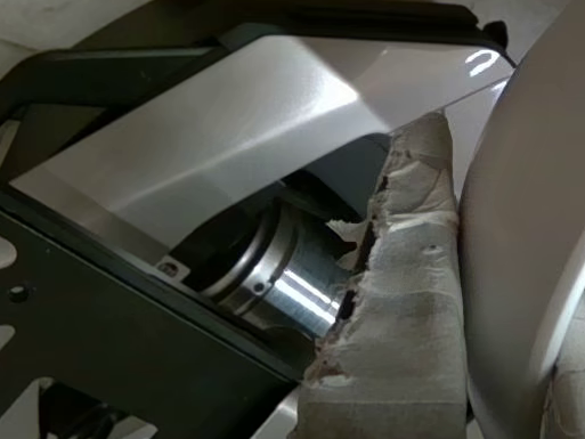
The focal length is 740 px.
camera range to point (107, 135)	460 mm
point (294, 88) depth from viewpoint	446 mm
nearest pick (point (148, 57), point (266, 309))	point (148, 57)
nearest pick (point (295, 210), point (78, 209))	point (78, 209)
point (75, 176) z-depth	464 mm
